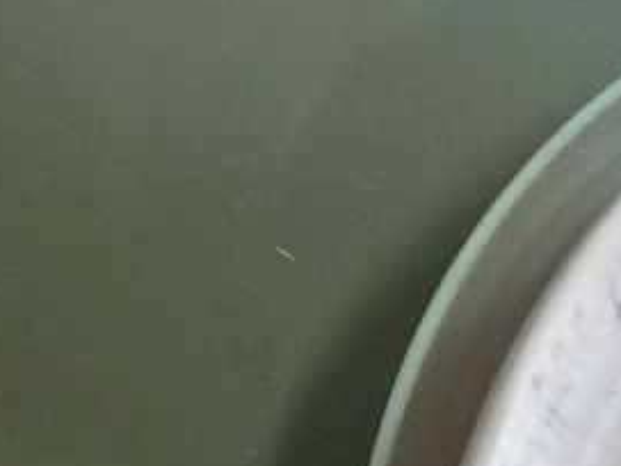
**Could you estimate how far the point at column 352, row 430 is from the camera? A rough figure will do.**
Estimated at 0.21 m.

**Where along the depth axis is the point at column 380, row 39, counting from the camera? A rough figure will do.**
Around 0.20 m.

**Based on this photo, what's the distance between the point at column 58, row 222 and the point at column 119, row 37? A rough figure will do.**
Close to 0.04 m.

